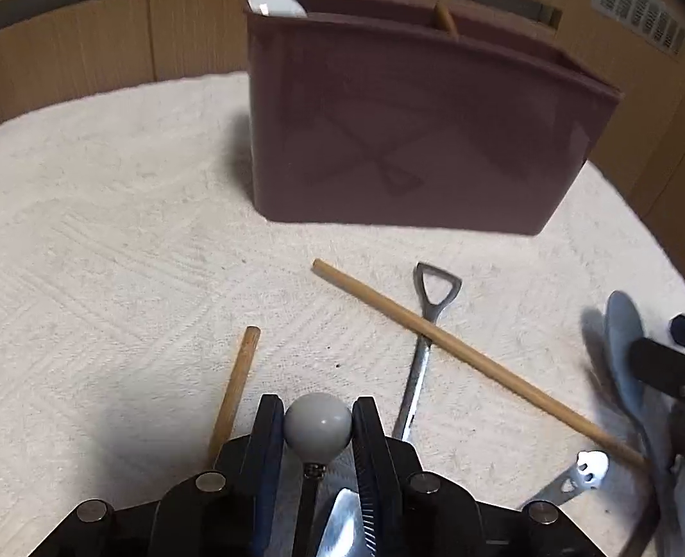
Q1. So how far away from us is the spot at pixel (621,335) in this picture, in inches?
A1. 6.4 inches

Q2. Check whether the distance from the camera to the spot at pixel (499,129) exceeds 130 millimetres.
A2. yes

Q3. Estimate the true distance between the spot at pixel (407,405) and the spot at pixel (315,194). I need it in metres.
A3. 0.105 metres

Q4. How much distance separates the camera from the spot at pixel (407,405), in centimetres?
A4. 14.4 centimetres

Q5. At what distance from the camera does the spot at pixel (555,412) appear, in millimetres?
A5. 148 millimetres

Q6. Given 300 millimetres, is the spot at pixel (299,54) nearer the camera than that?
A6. yes

